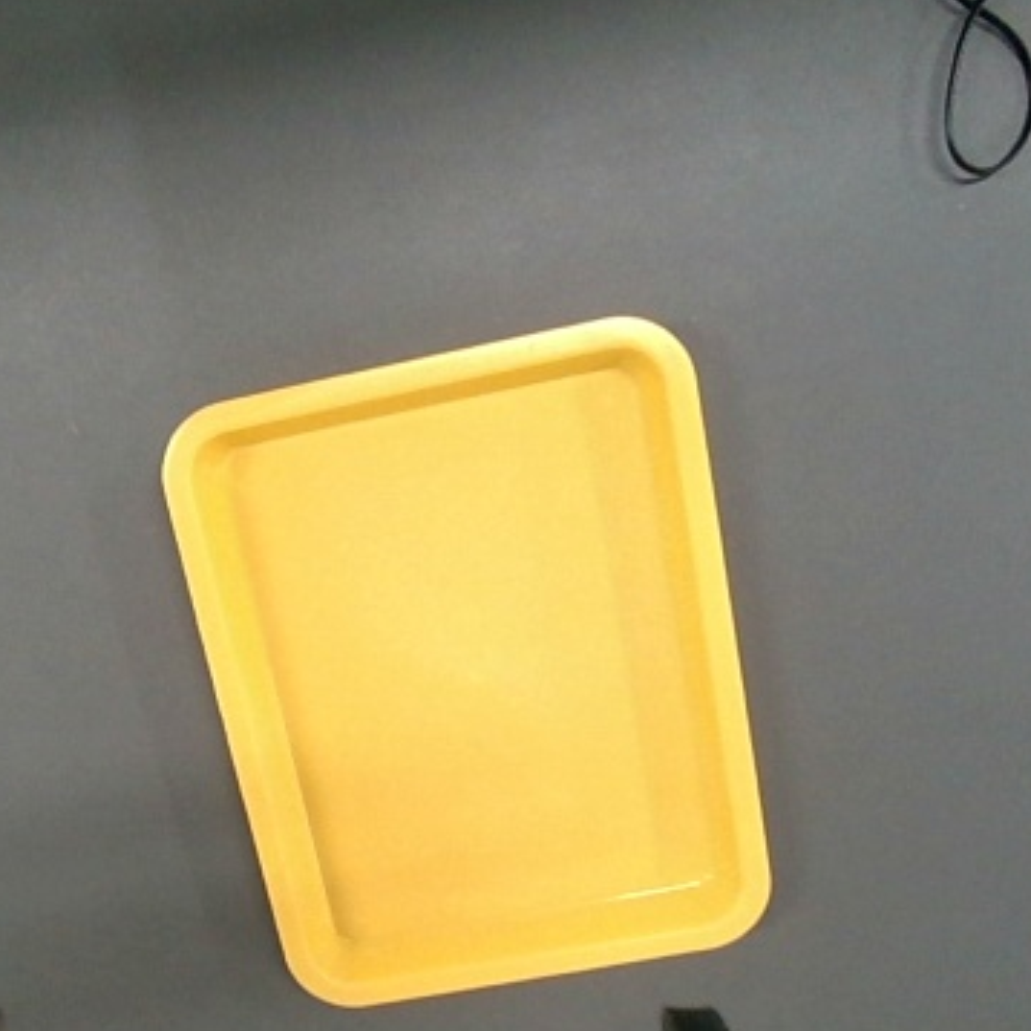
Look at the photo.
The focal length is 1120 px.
Does the yellow tray at <462, 652> measure less than 11cm from side to side?
A) No
B) Yes
=> A) No
